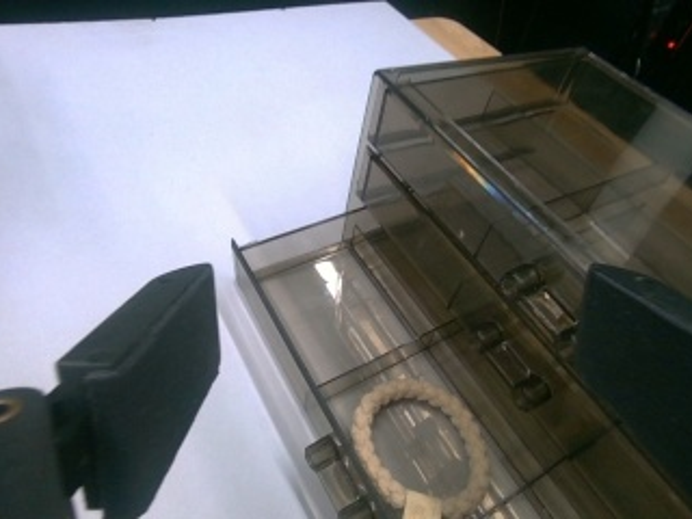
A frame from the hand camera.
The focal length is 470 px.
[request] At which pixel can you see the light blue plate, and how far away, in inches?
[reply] I can't tell, because I don't see any light blue plate.
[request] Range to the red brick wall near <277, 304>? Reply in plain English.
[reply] The camera can't see the red brick wall from here.
[request] Which is the far one, the lowest drawer near <398, 349> or the spot at pixel <552, 128>? Reply in plain English.
[reply] Between the lowest drawer near <398, 349> and the spot at pixel <552, 128>, the one lying at greater depth is the spot at pixel <552, 128>.
